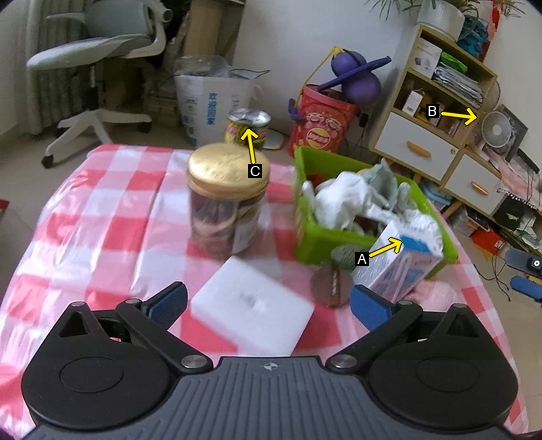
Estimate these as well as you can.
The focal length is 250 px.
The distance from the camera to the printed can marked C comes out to 0.28 m.
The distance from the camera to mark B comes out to 0.74 m.
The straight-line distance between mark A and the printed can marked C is 0.21 m.
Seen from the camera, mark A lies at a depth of 0.22 m.
